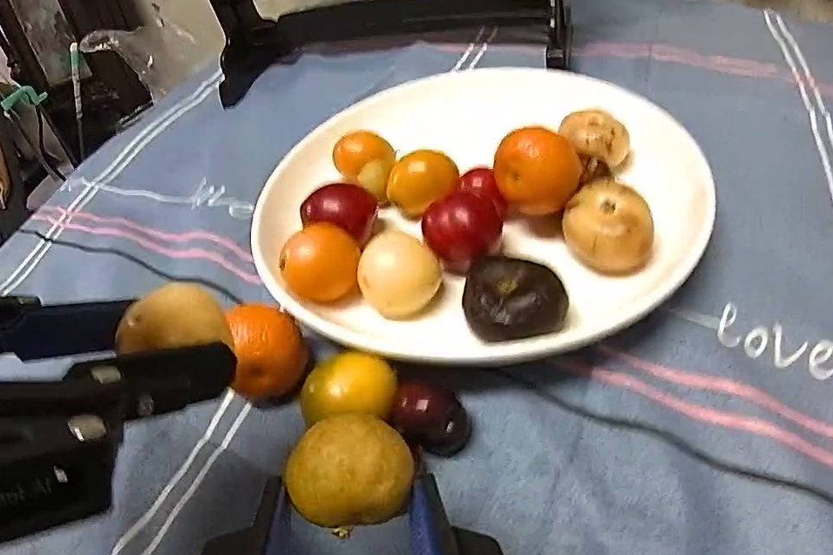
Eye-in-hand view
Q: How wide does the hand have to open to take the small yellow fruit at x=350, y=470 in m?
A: 0.029 metres
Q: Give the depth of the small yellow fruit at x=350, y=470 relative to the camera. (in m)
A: 0.110 metres
